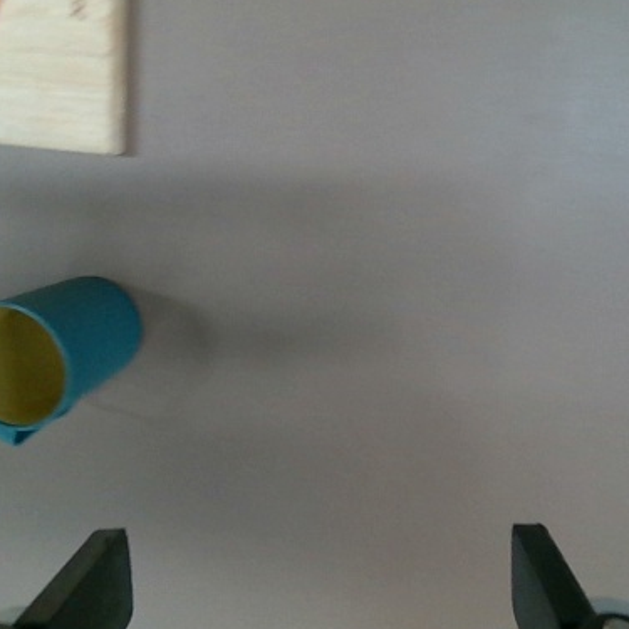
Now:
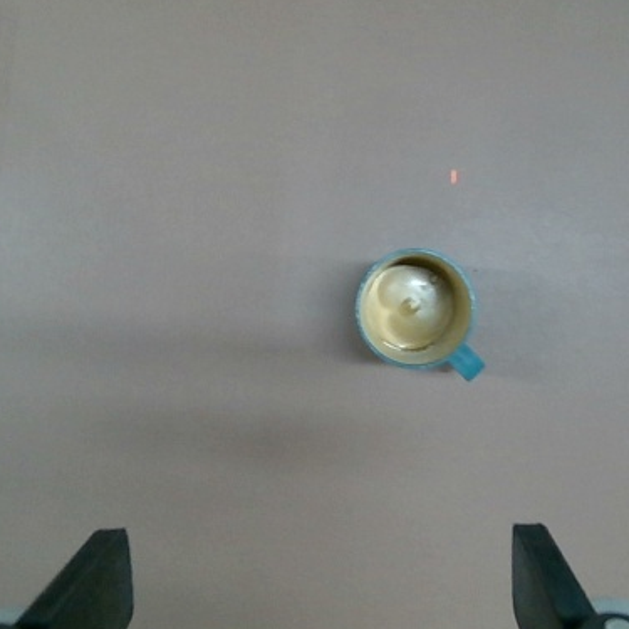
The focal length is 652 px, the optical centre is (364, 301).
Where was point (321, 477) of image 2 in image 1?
[588, 392]
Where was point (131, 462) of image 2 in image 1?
[349, 368]
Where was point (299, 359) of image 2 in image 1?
[568, 245]
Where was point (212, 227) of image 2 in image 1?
[454, 66]
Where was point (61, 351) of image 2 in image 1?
[259, 233]
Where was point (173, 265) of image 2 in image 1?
[401, 120]
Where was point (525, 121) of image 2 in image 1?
out of view
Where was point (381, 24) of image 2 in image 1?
out of view
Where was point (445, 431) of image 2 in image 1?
out of view
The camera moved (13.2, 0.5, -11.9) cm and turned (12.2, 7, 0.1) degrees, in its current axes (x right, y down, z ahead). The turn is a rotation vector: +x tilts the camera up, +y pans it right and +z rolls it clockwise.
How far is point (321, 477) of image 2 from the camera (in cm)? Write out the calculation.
Same point in image 1: (588, 392)
Lens distortion: small
Corrected for the turn = (588, 392) rotated by (-12.2, -7, -0.1) degrees = (512, 534)
Parallax in x = 512 - 321 = 191 px
Pixels from centre = 512 - 364 = 148 px
Depth = (focal length · move right - pixels from centre · move ahead) / parallax = (652 · 13.2 - 148 · (-11.9)) / 191 = (8606.4 - (-1761.2)) / 191 = 10367.6 / 191 = 54.3 cm
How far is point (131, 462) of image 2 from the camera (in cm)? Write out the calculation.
Same point in image 1: (349, 368)
Lens distortion: small
Corrected for the turn = (349, 368) rotated by (-12.2, -7, -0.1) degrees = (266, 516)
Parallax in x = 266 - 131 = 135 px
Pixels from centre = 266 - 364 = -98 px
Depth = (focal length · move right - pixels from centre · move ahead) / parallax = (652 · 13.2 - (-98) · (-11.9)) / 135 = (8606.4 - 1166.2) / 135 = 7440.2 / 135 = 55.1 cm
